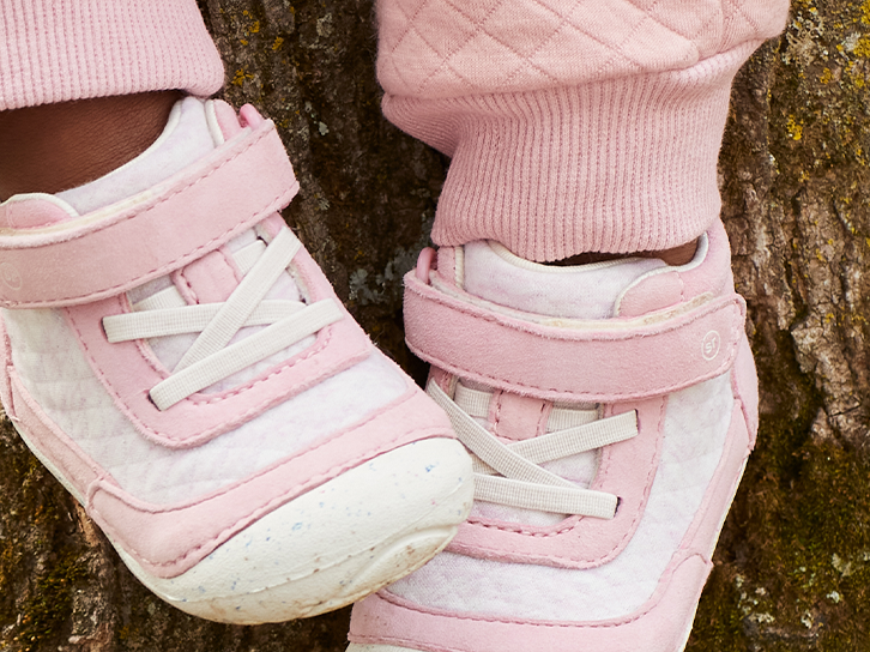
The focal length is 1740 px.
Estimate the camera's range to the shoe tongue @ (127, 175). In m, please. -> 0.362 m.
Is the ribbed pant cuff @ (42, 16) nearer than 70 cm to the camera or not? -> Yep.
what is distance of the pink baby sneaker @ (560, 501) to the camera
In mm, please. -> 396 mm.
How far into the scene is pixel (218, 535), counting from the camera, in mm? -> 355 mm.
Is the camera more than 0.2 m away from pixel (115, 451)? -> Yep.
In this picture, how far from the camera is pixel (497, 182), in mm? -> 385 mm.
